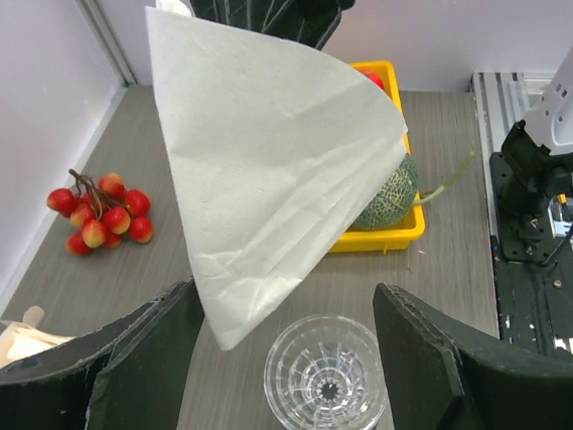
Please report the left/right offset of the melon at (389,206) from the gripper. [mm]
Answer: Just about 117 millimetres to the right.
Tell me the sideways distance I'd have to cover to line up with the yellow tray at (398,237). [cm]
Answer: Roughly 13.7 centimetres to the right for the yellow tray at (398,237).
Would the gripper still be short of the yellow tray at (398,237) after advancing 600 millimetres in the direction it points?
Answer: no
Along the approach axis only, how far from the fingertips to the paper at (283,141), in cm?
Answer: Around 1.7 centimetres forward.
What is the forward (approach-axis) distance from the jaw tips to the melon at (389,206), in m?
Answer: About 0.257 metres.
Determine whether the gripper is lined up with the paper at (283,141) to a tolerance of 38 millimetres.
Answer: no
